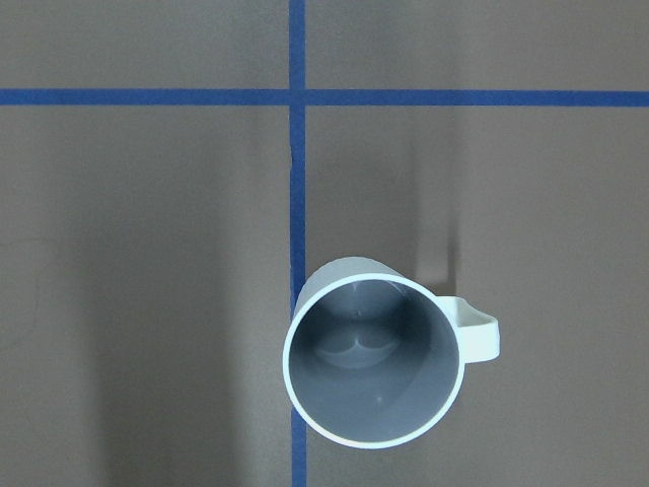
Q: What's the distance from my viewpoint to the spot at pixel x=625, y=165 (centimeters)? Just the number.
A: 31.0
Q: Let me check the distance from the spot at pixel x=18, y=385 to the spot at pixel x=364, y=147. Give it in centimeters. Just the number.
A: 27.4
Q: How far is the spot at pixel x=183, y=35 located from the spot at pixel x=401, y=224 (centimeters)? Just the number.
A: 18.3
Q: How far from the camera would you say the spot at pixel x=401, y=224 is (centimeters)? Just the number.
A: 30.8
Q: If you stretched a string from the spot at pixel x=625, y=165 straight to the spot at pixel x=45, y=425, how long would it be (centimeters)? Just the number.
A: 42.1
